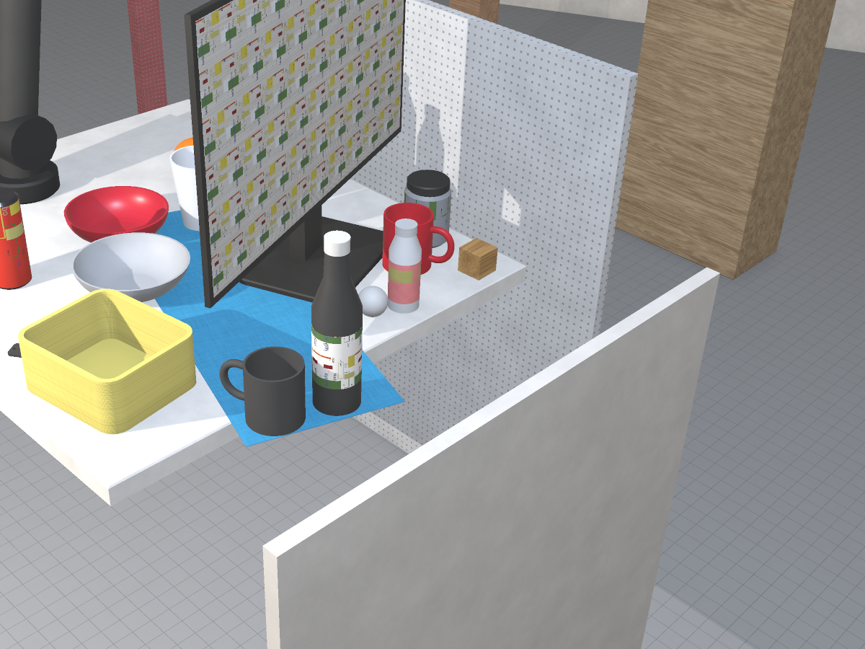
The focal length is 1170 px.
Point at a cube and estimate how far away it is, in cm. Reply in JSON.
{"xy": [477, 259], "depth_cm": 168.8}
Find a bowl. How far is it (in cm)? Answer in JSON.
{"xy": [132, 265], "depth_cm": 167.6}
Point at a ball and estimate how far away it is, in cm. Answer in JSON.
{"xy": [373, 301], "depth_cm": 158.2}
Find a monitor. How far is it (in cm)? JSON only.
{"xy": [287, 132], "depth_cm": 152.7}
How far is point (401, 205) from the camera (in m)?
1.715
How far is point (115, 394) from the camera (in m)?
1.345
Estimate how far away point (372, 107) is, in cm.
177.5
